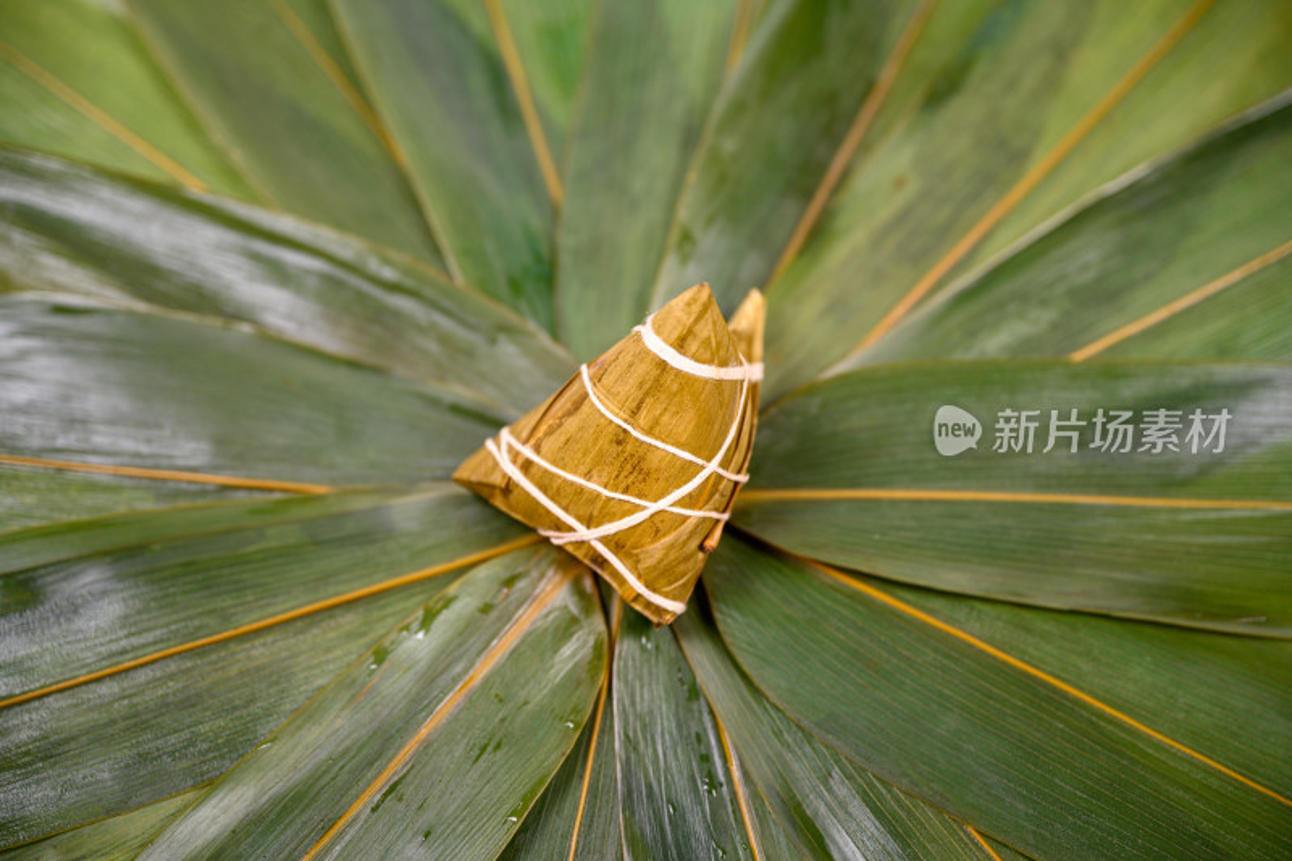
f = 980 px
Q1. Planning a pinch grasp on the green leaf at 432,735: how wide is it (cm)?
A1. 5.9 centimetres

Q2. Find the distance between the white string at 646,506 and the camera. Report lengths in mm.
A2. 246 millimetres

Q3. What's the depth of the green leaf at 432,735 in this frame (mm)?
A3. 244 millimetres

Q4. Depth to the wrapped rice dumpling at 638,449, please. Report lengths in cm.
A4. 24.0 centimetres

